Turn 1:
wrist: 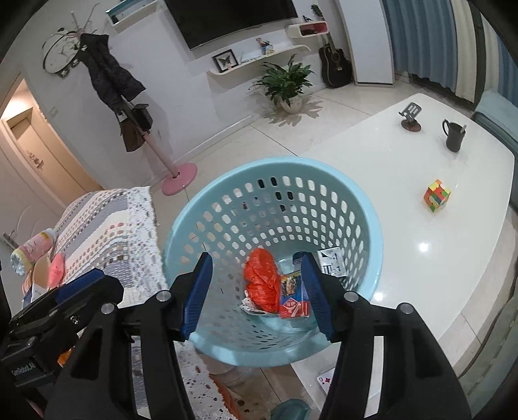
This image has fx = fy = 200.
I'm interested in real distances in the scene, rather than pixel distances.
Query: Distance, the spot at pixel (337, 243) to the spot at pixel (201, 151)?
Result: approximately 176.3 centimetres
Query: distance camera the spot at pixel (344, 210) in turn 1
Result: approximately 24.6 centimetres
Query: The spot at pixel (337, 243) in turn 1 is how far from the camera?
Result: approximately 31.8 centimetres
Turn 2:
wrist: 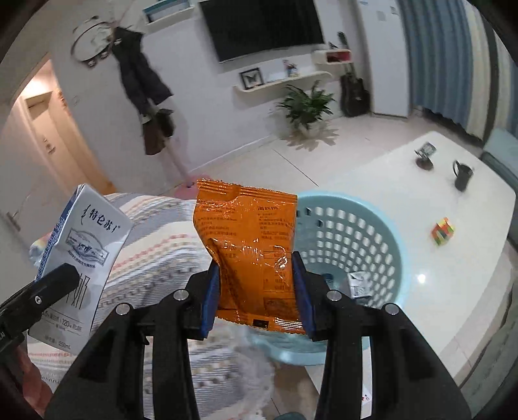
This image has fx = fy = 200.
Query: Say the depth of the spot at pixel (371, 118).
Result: approximately 186.7 centimetres
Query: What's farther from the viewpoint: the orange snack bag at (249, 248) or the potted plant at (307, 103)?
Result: the potted plant
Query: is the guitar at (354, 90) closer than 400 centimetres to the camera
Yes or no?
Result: yes
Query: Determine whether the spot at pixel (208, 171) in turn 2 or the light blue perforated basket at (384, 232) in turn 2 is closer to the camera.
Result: the light blue perforated basket at (384, 232) in turn 2
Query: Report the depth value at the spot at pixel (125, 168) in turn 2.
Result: approximately 153.7 centimetres
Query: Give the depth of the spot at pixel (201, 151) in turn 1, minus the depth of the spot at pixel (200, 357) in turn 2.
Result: 167.8 centimetres
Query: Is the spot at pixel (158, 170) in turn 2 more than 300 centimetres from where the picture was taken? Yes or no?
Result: no
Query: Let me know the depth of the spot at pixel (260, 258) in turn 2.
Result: approximately 10.8 centimetres
